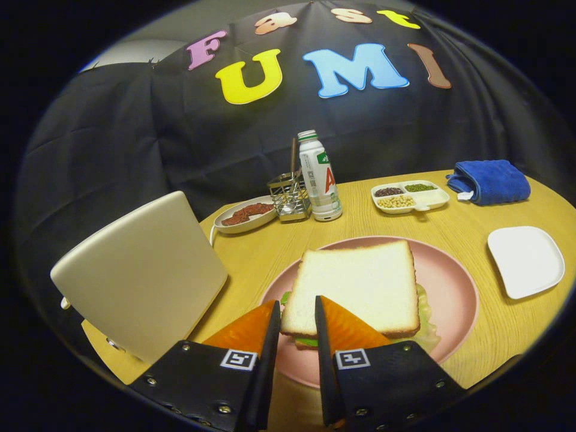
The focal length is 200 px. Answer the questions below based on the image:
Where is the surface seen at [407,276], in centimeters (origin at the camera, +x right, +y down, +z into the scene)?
(9.8, 5.6, 13.3)

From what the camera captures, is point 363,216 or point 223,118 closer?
point 363,216

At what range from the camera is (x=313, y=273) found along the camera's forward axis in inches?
6.79

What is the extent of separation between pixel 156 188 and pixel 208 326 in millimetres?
1000

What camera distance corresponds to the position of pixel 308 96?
0.644m

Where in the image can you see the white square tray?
[525, 261]

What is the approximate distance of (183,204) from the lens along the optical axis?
22.8 cm

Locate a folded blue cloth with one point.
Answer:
(489, 181)

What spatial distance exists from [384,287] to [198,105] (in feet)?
3.536

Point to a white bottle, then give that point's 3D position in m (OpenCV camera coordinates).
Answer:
[318,176], at (0.058, -0.087, 0.367)

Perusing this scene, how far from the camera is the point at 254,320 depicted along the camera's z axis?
10.6cm

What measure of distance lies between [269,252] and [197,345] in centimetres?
28.1

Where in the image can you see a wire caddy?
[289, 195]

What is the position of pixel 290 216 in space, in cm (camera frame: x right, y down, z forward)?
(0.5, 0.1, 44.4)

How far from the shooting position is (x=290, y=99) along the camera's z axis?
666 millimetres

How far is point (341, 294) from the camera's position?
143 mm

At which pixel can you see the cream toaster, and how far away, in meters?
(141, 276), 0.146 meters

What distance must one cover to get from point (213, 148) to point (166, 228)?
30.45 inches

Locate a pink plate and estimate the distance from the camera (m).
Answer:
[455,282], 0.128 m

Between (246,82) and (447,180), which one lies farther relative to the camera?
(246,82)

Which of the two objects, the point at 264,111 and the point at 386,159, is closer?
the point at 386,159

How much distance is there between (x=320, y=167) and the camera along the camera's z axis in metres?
0.360

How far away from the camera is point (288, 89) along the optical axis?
0.649m
